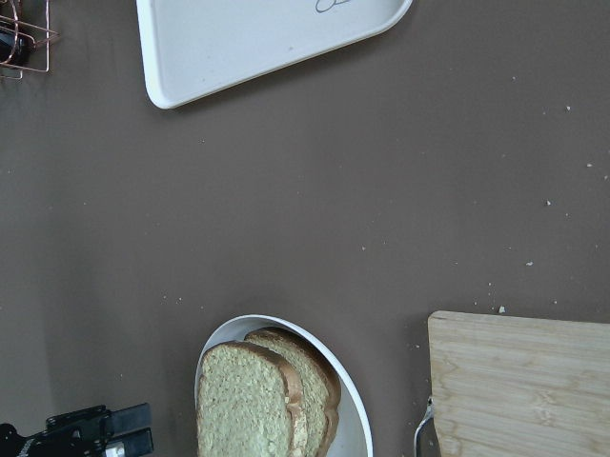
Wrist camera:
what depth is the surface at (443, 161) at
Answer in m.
0.312 m
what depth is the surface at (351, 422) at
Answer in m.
0.365 m
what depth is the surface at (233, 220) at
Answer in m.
0.436 m
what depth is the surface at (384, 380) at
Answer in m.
0.352 m
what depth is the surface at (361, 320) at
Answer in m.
0.361 m
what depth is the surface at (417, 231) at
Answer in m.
0.327 m
